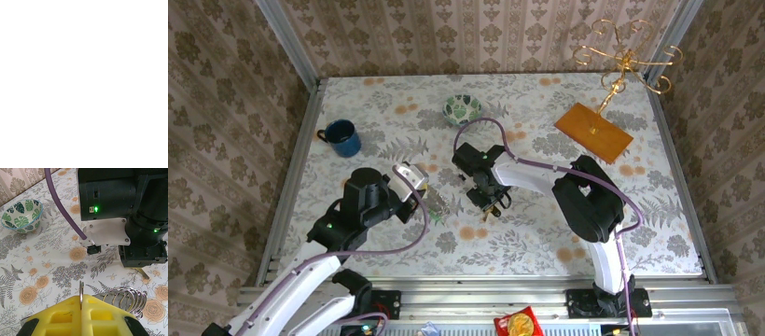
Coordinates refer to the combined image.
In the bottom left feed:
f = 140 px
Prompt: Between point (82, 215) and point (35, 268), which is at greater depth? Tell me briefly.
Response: Point (35, 268) is the farther one.

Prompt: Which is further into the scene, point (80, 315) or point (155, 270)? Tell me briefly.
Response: Point (155, 270).

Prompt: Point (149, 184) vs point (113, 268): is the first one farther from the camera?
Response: no

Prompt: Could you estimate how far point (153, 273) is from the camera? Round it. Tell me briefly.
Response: Its depth is about 29 centimetres.

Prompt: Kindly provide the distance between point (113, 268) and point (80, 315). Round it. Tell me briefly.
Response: It comes to 25 centimetres.

